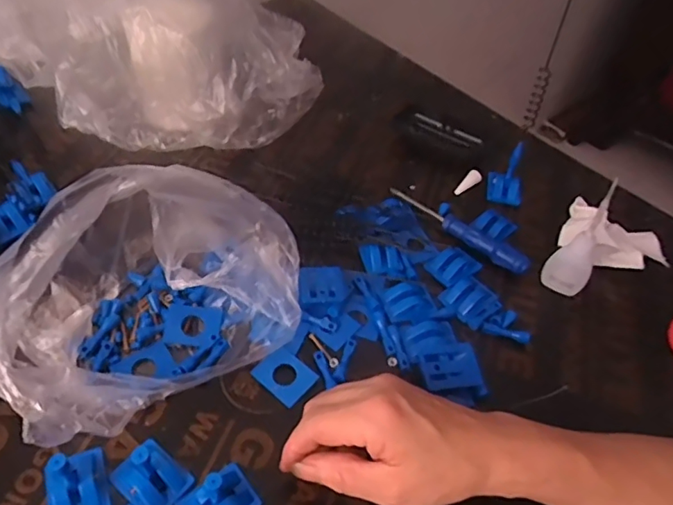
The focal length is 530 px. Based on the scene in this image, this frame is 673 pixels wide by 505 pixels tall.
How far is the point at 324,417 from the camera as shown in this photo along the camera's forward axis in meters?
0.305

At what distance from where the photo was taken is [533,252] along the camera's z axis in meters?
0.507

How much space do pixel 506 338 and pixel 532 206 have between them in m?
0.180

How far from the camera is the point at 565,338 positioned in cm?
43.5

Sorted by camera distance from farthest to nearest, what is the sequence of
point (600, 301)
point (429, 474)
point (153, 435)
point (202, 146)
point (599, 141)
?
point (599, 141) > point (202, 146) > point (600, 301) > point (153, 435) > point (429, 474)

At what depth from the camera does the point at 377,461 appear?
11.69 inches

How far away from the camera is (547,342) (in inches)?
16.93

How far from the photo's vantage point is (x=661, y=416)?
0.398 metres

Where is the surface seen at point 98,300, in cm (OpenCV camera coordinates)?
(-18.8, 3.7, 41.5)

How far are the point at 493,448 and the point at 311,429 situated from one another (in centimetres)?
10.5

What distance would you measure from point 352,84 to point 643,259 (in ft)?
1.349

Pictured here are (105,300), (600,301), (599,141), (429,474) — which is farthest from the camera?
(599,141)

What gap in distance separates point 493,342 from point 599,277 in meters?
0.134

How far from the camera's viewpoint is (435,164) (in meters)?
0.582

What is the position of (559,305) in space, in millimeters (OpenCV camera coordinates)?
(194, 46, 459)

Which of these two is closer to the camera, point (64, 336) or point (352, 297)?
point (64, 336)

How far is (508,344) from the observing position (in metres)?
0.427

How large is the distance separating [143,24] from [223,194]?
216 mm

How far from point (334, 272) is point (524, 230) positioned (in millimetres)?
214

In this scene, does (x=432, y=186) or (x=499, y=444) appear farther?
(x=432, y=186)

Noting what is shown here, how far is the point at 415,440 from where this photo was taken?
287 millimetres

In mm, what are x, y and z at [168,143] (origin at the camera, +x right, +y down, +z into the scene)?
(-176, -113, 552)
